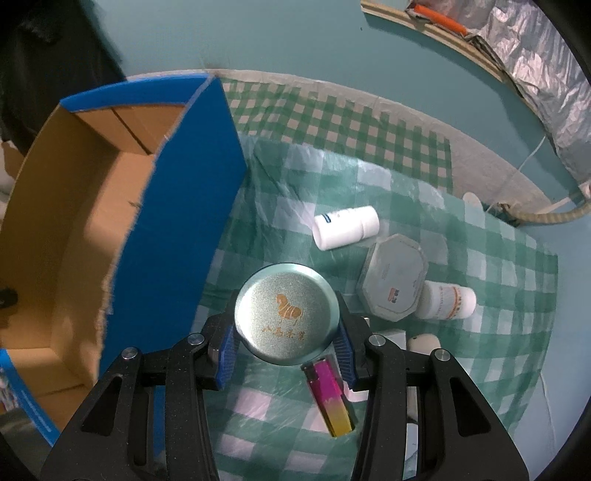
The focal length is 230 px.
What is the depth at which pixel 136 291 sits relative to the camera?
85mm

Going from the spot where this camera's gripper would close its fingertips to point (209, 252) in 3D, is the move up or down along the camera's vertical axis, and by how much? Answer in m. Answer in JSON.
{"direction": "up", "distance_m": 0.026}

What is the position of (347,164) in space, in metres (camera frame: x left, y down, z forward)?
(-0.058, -0.071, 0.203)

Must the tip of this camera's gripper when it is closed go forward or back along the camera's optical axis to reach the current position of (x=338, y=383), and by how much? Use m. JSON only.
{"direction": "forward", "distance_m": 0.024}

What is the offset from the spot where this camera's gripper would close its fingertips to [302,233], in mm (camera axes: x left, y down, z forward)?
(-12, -41, 60)

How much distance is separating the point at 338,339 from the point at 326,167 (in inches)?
6.21

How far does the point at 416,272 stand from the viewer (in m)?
0.160

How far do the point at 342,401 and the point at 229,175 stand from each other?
0.662 feet

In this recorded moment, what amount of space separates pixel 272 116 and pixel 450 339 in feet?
2.172

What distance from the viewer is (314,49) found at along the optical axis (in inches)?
18.99

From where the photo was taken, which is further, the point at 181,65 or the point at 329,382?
the point at 181,65

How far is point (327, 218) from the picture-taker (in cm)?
16.4

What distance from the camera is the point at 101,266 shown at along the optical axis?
0.183 meters

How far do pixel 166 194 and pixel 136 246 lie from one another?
0.091ft

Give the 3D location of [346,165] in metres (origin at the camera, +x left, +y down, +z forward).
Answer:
(-0.057, -0.070, 0.203)

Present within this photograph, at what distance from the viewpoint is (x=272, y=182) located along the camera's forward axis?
0.200 m

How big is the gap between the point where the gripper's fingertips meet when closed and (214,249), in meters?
0.084

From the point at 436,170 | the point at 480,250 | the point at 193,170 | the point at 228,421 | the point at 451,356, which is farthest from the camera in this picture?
the point at 436,170

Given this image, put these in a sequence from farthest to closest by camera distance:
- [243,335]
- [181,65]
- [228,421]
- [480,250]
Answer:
[181,65], [480,250], [228,421], [243,335]

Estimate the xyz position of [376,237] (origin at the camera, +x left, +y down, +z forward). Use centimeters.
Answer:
(-7.9, -0.2, 18.7)

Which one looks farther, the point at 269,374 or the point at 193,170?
the point at 269,374

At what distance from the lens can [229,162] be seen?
0.157 metres

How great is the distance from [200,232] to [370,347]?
0.122 m

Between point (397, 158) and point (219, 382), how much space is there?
27.29 inches

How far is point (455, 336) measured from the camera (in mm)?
161

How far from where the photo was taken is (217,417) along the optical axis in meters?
0.150
